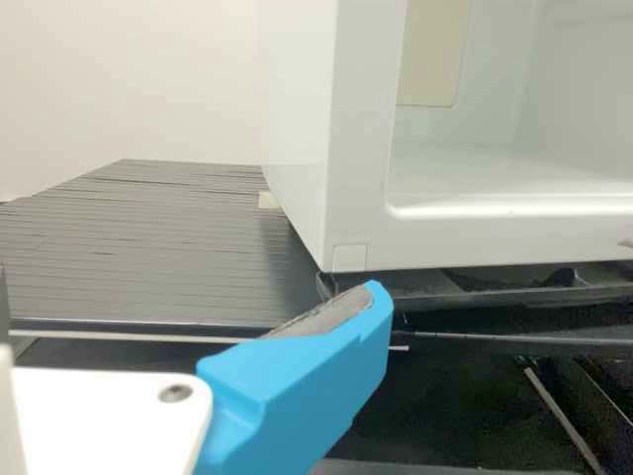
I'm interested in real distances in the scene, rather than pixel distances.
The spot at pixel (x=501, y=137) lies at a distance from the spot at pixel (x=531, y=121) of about 4 centimeters.
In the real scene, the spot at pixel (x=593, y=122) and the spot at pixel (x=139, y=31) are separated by 75 centimeters, point to point.
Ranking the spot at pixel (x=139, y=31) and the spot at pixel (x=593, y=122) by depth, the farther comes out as the spot at pixel (x=139, y=31).
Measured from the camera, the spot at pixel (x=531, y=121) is 52 centimeters away.
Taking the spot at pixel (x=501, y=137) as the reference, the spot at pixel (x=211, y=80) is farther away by 30 centimeters.
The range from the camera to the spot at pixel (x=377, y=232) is 27 centimeters.
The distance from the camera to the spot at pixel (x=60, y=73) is 84 centimeters.
